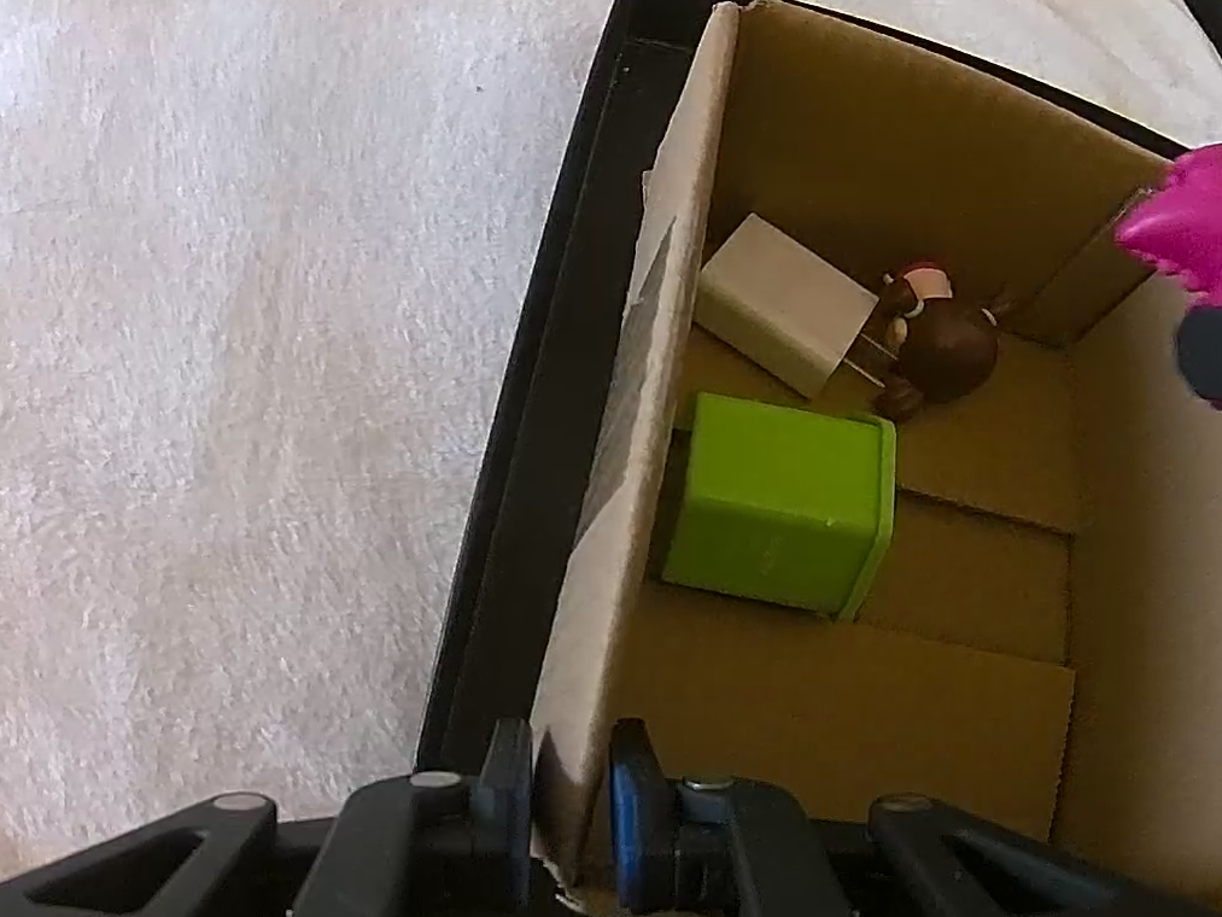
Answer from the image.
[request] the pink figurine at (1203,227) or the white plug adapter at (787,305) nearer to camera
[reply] pink figurine
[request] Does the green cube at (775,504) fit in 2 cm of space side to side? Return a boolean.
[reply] false
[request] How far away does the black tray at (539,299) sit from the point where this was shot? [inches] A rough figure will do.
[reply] 9
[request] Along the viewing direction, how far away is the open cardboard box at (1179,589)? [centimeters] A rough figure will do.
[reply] 19
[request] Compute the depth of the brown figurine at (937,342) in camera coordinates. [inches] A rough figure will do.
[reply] 9
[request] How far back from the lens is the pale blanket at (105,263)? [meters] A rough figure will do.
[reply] 0.25
